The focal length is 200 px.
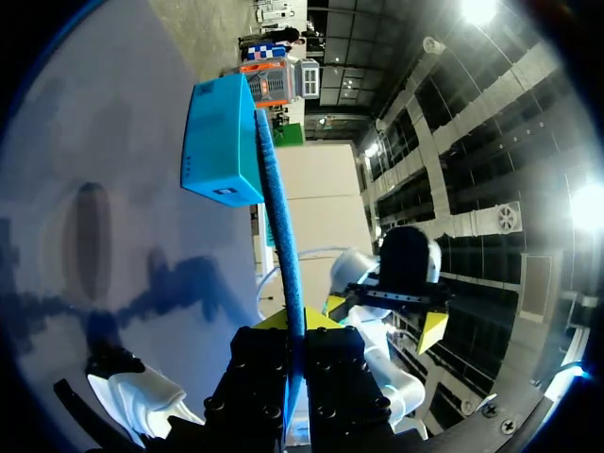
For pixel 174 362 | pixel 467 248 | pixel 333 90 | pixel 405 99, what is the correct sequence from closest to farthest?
pixel 174 362, pixel 467 248, pixel 405 99, pixel 333 90

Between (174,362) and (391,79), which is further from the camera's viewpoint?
(391,79)

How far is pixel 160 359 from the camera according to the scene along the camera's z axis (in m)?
0.22

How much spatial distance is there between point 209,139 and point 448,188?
5.42m

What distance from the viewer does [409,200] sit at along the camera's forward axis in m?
5.66

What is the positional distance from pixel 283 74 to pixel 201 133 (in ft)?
9.13

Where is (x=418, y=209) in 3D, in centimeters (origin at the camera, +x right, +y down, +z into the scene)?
(356.5, -66.6, 525.2)

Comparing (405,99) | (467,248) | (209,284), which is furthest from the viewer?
(405,99)

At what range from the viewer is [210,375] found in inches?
14.39

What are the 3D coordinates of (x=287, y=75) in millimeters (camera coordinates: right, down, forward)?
(-191, -2267, 2267)

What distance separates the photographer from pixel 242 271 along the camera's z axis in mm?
806

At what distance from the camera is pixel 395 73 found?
4675 millimetres

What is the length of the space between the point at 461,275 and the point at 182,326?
552.7cm

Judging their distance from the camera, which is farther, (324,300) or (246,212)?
(324,300)

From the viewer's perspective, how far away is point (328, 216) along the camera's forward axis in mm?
2486

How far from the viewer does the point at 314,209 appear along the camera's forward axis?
8.224 feet

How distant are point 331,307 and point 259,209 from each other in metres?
1.68

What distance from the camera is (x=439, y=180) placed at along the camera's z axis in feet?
13.60

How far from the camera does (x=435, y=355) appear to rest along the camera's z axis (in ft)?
13.32

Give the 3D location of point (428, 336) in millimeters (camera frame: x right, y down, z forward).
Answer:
(102, 84, 118)

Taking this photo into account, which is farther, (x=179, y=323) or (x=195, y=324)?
(x=195, y=324)

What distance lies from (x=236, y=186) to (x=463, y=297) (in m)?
5.49

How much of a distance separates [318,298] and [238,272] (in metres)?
1.64
